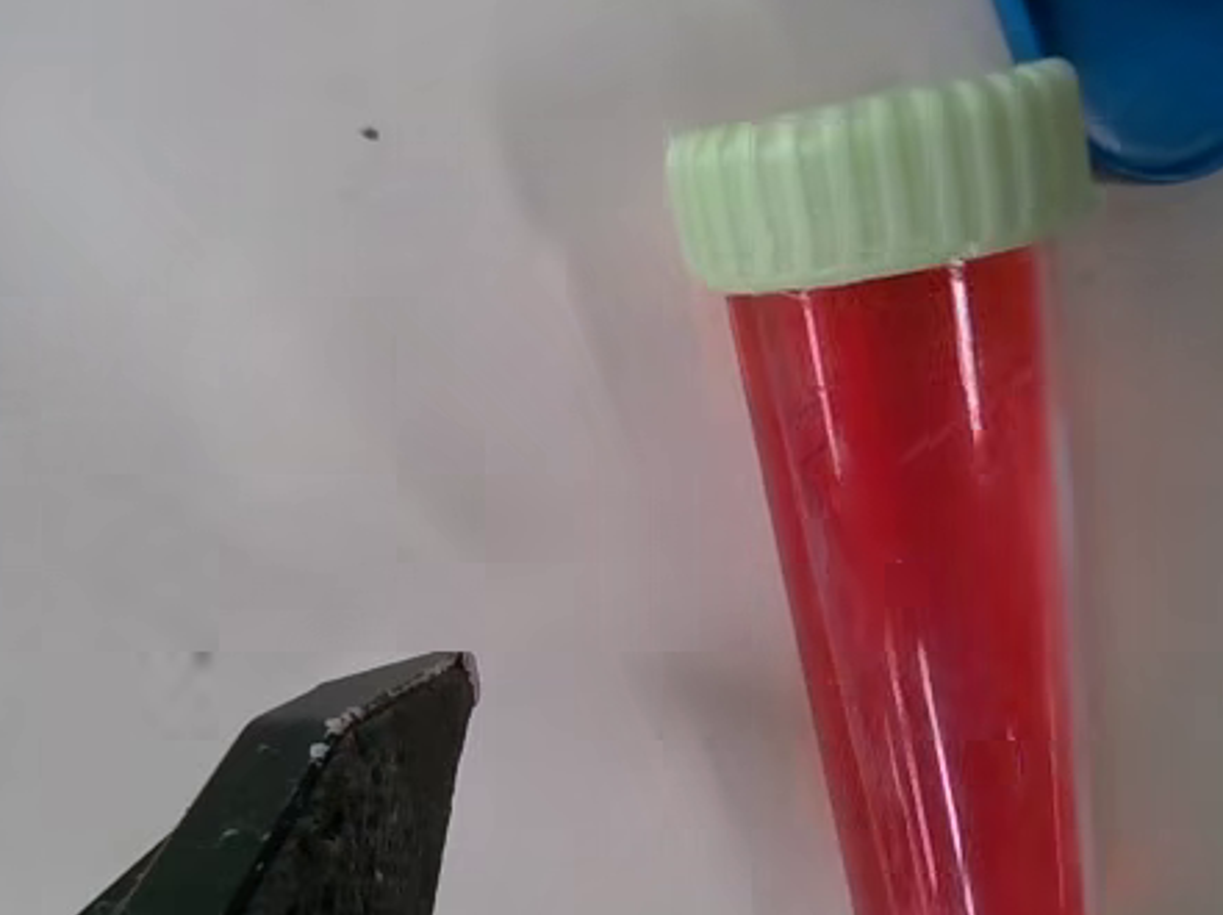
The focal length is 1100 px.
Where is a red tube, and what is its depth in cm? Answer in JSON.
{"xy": [897, 392], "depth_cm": 9.3}
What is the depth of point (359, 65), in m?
0.10
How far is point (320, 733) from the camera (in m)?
0.07
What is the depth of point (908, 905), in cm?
11.5
